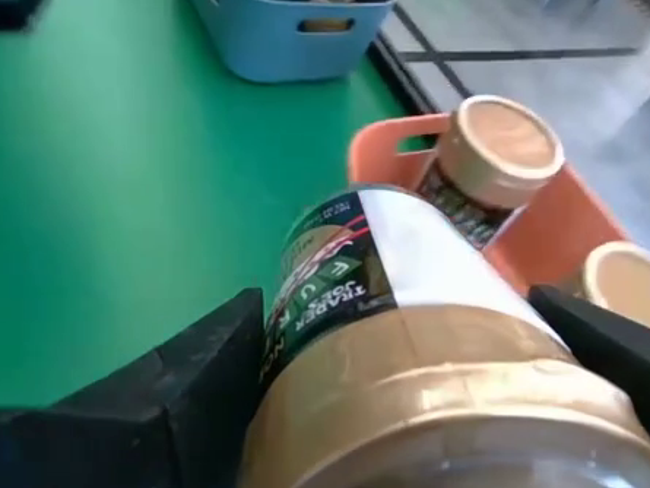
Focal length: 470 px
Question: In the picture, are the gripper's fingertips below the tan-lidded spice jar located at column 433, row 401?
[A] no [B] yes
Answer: A

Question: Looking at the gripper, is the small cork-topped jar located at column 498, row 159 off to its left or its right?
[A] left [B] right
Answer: B

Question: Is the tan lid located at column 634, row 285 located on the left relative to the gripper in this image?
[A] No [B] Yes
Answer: A

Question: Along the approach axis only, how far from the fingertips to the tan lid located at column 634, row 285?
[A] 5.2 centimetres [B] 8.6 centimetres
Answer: B

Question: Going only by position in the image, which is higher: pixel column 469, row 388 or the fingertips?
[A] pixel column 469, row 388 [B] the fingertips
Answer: B

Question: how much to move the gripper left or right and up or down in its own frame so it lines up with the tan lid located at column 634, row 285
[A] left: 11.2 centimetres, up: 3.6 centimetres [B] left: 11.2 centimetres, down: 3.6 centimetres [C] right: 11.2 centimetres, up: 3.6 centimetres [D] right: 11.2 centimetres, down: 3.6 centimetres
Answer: D

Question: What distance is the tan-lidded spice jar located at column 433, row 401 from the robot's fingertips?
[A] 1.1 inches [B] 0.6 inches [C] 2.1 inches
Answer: C

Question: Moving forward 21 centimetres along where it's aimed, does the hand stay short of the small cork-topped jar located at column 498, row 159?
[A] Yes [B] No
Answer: B

